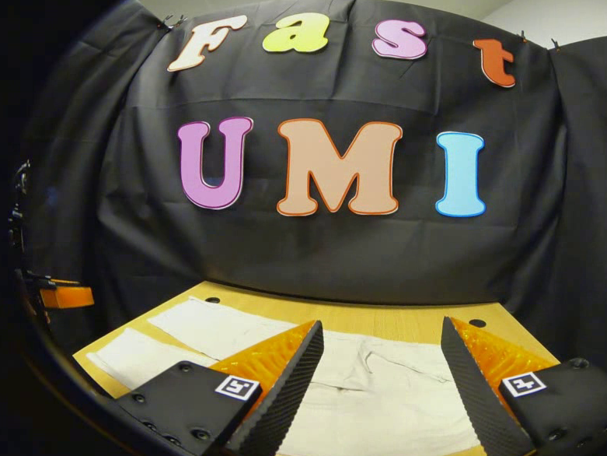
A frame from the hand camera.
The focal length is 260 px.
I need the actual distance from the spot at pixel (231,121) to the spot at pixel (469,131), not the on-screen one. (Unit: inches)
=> ~30.8 in.
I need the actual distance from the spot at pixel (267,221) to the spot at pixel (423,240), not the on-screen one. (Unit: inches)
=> ~18.8 in.
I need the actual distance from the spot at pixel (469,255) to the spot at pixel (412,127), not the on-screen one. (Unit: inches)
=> ~19.3 in.
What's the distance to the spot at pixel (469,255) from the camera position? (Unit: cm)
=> ~63.9 cm.
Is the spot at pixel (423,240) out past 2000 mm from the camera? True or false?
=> False.
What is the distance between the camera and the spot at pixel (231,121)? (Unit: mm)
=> ~737 mm.
